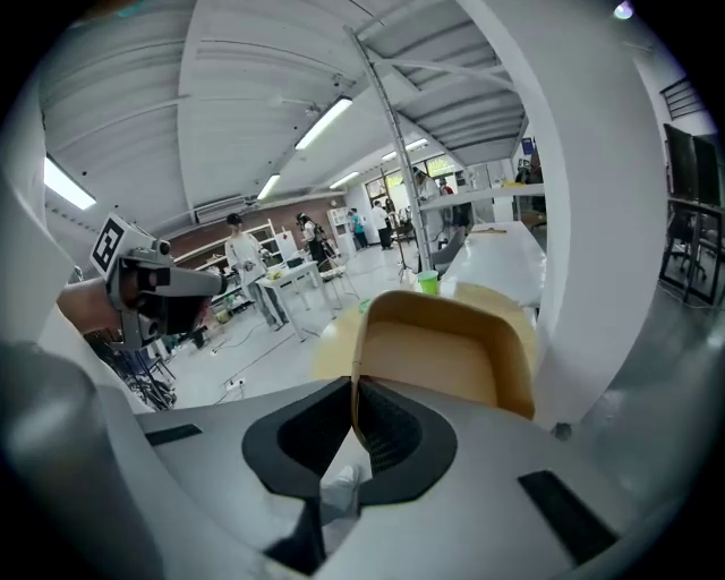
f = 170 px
Prompt: Need depth of the surface at (349,358) from the camera. Give it in m. Leave out the unit.
Response: 0.42

Prompt: Is the surface at (426,348) nearer the camera than the surface at (364,235), or is it the reverse?
Response: surface at (426,348)

Prompt: Is the surface at (364,137) or is the surface at (449,171) the farther one from the camera?
Response: surface at (449,171)

Prompt: From where this photo was taken, how far away is the surface at (211,236)? Give it in m. Leave out the unit.
Response: 3.62

